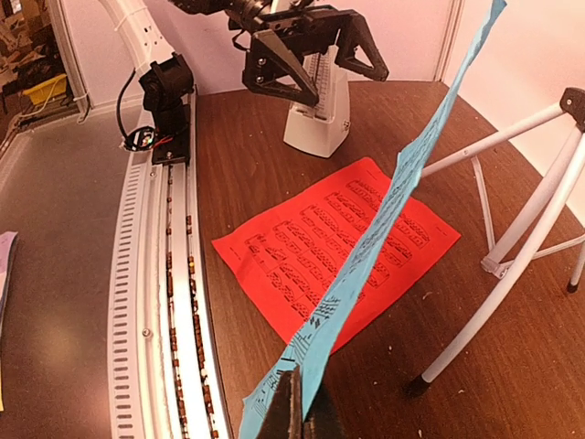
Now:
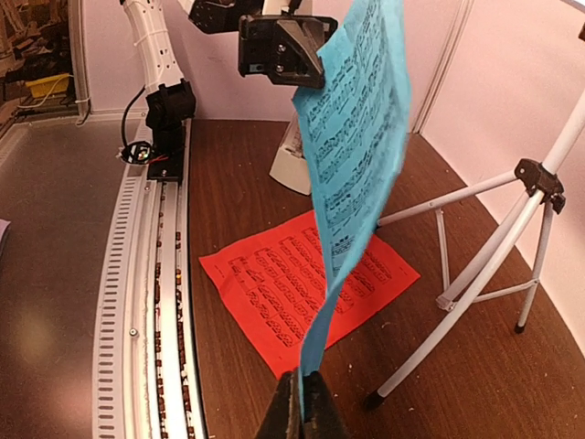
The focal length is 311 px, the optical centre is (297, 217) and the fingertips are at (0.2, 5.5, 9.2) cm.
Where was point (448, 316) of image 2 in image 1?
[500, 284]
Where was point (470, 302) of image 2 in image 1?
[524, 266]
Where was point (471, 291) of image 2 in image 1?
[526, 253]
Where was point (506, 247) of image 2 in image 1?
[560, 199]
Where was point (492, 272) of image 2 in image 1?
[546, 231]
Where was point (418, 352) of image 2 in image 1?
[467, 327]
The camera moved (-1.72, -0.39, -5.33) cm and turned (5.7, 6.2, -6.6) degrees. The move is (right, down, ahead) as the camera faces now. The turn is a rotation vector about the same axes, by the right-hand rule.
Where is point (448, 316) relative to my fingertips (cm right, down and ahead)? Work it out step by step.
Same point in image 1: (500, 284)
Lens distortion: noticeable, but triangulation still works here
Without the rotation = (500, 284) rotated by (-5.7, -6.2, 6.6) degrees = (450, 333)
Parallax in y = 333 - 316 = 17 px
Pixels from centre = 333 - 217 = 116 px
Depth = (focal length × move down - pixels from centre × move ahead) / parallax = (311 × (-0.39) - 116 × (-5.33)) / 17 = (-121.29 - (-618.28)) / 17 = 496.99 / 17 = 29.2 cm
Right of the camera ≈ 16.1 cm
Down from the camera ≈ 10.6 cm
Offset = (right, down, depth) - fingertips = (16.1, 10.6, 29.2) - (0.2, 5.5, 9.2) = (15.9, 5.1, 20.0) cm
If I closed now, would that point be between the fingertips? no
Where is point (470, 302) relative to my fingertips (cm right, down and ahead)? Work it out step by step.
Same point in image 1: (524, 266)
Lens distortion: noticeable, but triangulation still works here
Without the rotation = (524, 266) rotated by (-5.7, -6.2, 6.6) degrees = (472, 317)
Parallax in y = 317 - 302 = 15 px
Pixels from centre = 317 - 217 = 100 px
Depth = (focal length × move down - pixels from centre × move ahead) / parallax = (311 × (-0.39) - 100 × (-5.33)) / 15 = (-121.29 - (-533)) / 15 = 411.71 / 15 = 27.4 cm
Right of the camera ≈ 17.6 cm
Down from the camera ≈ 8.6 cm
Offset = (right, down, depth) - fingertips = (17.6, 8.6, 27.4) - (0.2, 5.5, 9.2) = (17.4, 3.1, 18.2) cm
If I closed now, would that point be between the fingertips? no
